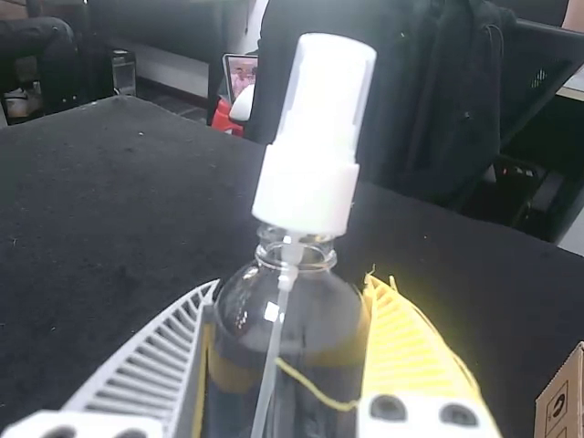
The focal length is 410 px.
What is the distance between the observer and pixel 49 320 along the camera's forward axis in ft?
0.924

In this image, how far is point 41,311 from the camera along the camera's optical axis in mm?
286

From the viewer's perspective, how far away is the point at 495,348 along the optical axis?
0.319 metres

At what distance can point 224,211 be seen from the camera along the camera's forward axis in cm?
41.5

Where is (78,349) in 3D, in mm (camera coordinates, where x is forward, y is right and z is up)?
(267, -130, -87)

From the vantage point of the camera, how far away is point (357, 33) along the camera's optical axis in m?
0.585

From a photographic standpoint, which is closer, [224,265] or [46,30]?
[224,265]

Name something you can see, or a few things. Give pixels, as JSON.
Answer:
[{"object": "clamped bottle", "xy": [283, 338]}]

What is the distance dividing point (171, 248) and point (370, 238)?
0.194 m

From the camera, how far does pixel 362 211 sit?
455mm

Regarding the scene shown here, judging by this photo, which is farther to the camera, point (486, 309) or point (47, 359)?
point (486, 309)

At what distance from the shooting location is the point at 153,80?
96.09 inches

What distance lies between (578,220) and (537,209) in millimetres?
146

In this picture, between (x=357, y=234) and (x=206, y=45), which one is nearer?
(x=357, y=234)

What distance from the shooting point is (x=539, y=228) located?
1.615m

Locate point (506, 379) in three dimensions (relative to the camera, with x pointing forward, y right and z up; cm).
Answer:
(29.8, 16.2, -11.8)

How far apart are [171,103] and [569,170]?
77.84 inches

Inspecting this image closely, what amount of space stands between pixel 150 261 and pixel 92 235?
59 millimetres
